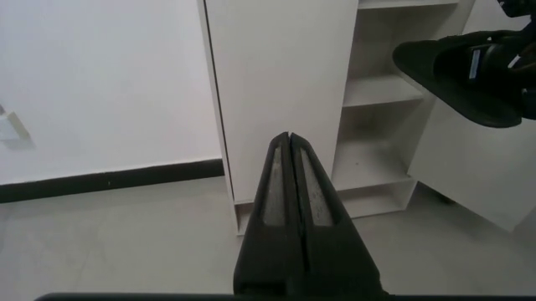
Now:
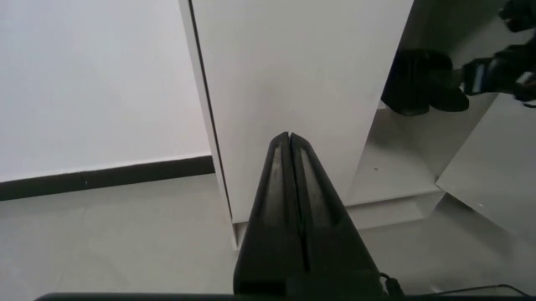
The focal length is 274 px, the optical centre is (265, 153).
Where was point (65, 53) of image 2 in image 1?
[109, 71]
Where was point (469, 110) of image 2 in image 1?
[420, 108]
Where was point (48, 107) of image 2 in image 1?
[89, 115]
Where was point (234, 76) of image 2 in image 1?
[240, 72]
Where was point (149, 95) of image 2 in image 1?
[170, 105]
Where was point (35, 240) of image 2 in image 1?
[65, 230]
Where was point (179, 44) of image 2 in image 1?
[196, 64]
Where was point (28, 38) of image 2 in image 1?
[84, 61]
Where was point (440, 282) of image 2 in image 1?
[418, 259]
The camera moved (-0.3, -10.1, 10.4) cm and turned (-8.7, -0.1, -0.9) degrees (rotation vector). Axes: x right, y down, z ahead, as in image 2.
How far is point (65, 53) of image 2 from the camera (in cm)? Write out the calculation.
Match in image 1: (109, 71)
Lens distortion: small
Without the rotation = (109, 71) rotated by (8.7, 0.1, 0.9) degrees = (102, 21)
Parallax in x = 102 - 65 = 37 px
Pixels from centre = 102 - 265 = -163 px
Depth = (focal length × move right - pixels from centre × move ahead) / parallax = (274 × (-0.3) - (-163) × 10.4) / 37 = (-82.2 - (-1695.2)) / 37 = 1613 / 37 = 43.6 cm
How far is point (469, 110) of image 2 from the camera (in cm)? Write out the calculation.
Match in image 1: (420, 108)
Lens distortion: small
Without the rotation = (420, 108) rotated by (8.7, 0.1, 0.9) degrees = (427, 66)
Parallax in y = 66 - 110 = -44 px
Pixels from centre = 66 - 153 = -87 px
Depth = (focal length × move down - pixels from centre × move ahead) / parallax = (274 × (-10.1) - (-87) × 10.4) / (-44) = (-2767.4 - (-904.8)) / (-44) = -1862.6 / (-44) = 42.3 cm
